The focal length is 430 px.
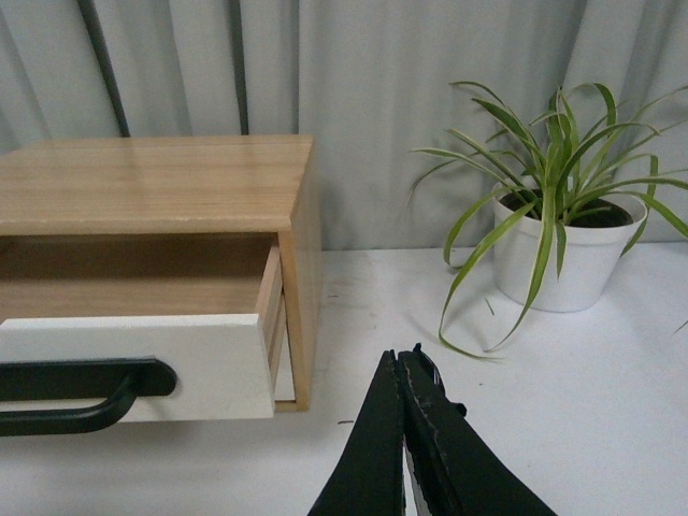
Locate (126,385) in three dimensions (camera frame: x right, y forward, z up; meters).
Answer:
(-0.121, 0.235, -0.068)

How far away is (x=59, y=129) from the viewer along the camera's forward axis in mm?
575

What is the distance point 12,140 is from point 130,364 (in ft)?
1.794

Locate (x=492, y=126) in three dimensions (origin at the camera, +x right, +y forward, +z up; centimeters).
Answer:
(20.7, 59.5, 19.1)

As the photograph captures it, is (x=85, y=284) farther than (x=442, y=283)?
No

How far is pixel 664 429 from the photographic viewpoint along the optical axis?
15.90 inches

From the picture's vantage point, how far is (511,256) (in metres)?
0.557

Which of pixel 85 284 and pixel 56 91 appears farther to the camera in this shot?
pixel 56 91

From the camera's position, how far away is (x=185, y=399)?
10.16 inches

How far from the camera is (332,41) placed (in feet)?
1.731

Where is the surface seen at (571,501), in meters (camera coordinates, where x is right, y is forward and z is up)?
(0.185, 0.346, -0.195)

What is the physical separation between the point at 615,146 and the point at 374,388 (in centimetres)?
61.8

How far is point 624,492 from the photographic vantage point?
0.351 meters

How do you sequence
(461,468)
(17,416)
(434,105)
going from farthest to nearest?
(434,105), (17,416), (461,468)

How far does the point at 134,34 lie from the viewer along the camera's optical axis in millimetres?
520

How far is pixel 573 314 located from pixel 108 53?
2.243 feet

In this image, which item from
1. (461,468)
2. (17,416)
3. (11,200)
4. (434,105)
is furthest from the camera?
(434,105)

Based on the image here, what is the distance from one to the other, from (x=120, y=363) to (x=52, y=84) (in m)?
0.487

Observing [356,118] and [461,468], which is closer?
[461,468]

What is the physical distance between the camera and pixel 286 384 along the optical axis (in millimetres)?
402

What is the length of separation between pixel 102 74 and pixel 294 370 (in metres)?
0.468

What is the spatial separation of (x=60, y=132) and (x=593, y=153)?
27.84 inches

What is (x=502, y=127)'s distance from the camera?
595 millimetres
